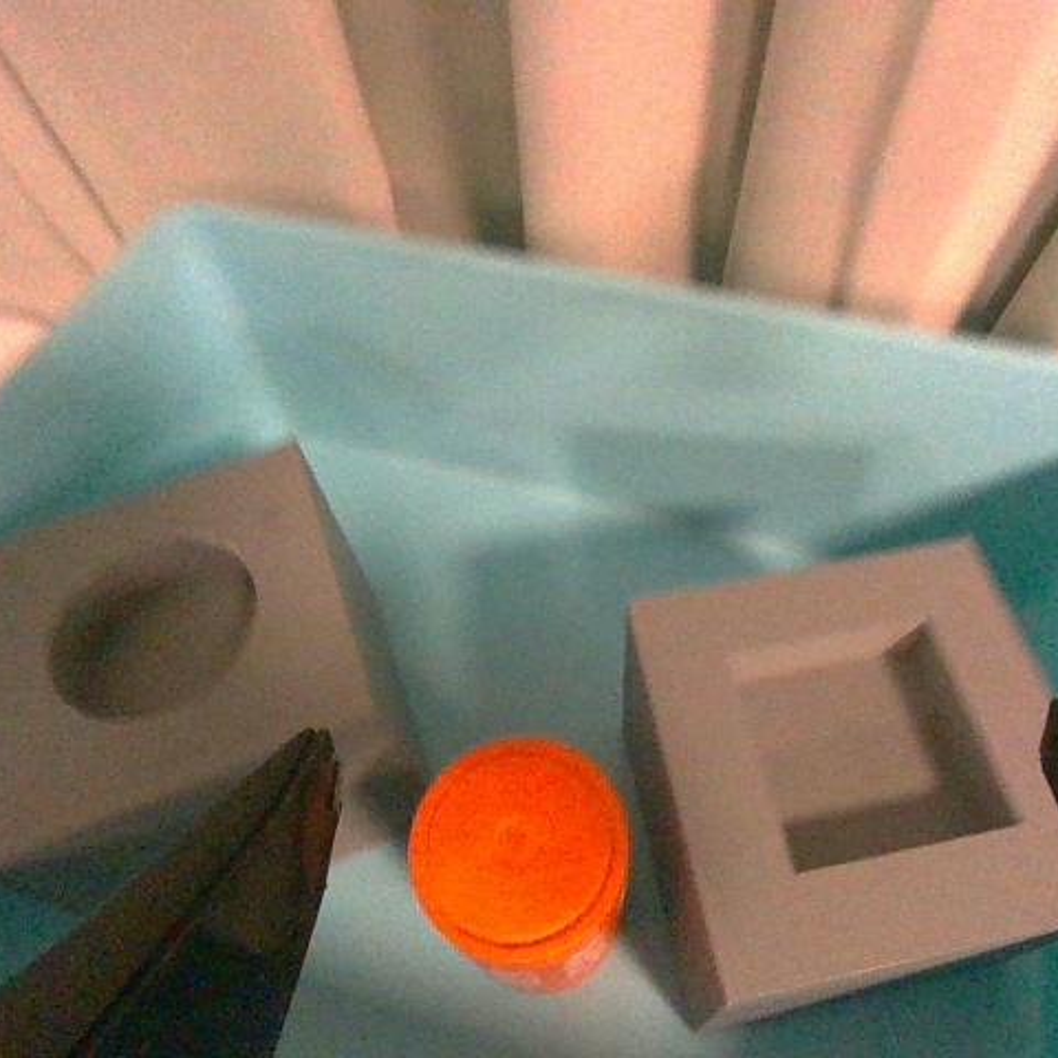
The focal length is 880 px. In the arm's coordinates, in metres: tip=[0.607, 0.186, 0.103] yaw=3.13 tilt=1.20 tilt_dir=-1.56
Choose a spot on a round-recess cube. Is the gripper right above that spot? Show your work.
Round-recess cube: pixel (150, 651)
Spot straight below the gripper: (630, 1022)
Offset right in the image ≈ -0.121 m
Offset up in the image ≈ 0.069 m
Image right, in the arm's axes = (cos(yaw), sin(yaw)) = (cos(3.13), sin(3.13)) = (-1.000, 0.012)
Image up, in the arm's axes = (-sin(yaw), cos(yaw)) = (-0.012, -1.000)
Move = offset right · image right + offset up · image up = -0.121 · (-1.000, 0.012) + 0.069 · (-0.012, -1.000) = (0.120, -0.070) m
Target = tip + move = (0.607, 0.186) + (0.120, -0.070) = (0.727, 0.116) m
Length of the move = √(0.120² + (-0.070)²) = 0.139 m
Lined up (within 0.02 m)? 0.139 ≥ 0.02, so no
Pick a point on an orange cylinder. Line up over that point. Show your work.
Orange cylinder: pixel (519, 858)
Spot straight below the gripper: (630, 1022)
Offset right in the image ≈ -0.024 m
Offset up in the image ≈ 0.016 m
Image right, in the arm's axes = (cos(yaw), sin(yaw)) = (cos(3.13), sin(3.13)) = (-1.000, 0.012)
Image up, in the arm's axes = (-sin(yaw), cos(yaw)) = (-0.012, -1.000)
Move = offset right · image right + offset up · image up = -0.024 · (-1.000, 0.012) + 0.016 · (-0.012, -1.000) = (0.024, -0.016) m
Target = tip + move = (0.607, 0.186) + (0.024, -0.016) = (0.631, 0.170) m
Length of the move = √(0.024² + (-0.016)²) = 0.029 m
Lined up to begin with (within 0.02 m)? 0.029 ≥ 0.02, so no
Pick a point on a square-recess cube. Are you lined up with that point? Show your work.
Square-recess cube: pixel (851, 759)
Spot straight below the gripper: (630, 1022)
Offset right in the image ≈ 0.049 m
Offset up in the image ≈ 0.041 m
Image right, in the arm's axes = (cos(yaw), sin(yaw)) = (cos(3.13), sin(3.13)) = (-1.000, 0.012)
Image up, in the arm's axes = (-sin(yaw), cos(yaw)) = (-0.012, -1.000)
Move = offset right · image right + offset up · image up = 0.049 · (-1.000, 0.012) + 0.041 · (-0.012, -1.000) = (-0.049, -0.040) m
Target = tip + move = (0.607, 0.186) + (-0.049, -0.040) = (0.558, 0.146) m
Length of the move = √((-0.049)² + (-0.040)²) = 0.063 m
Lined up (within 0.02 m)? 0.063 ≥ 0.02, so no
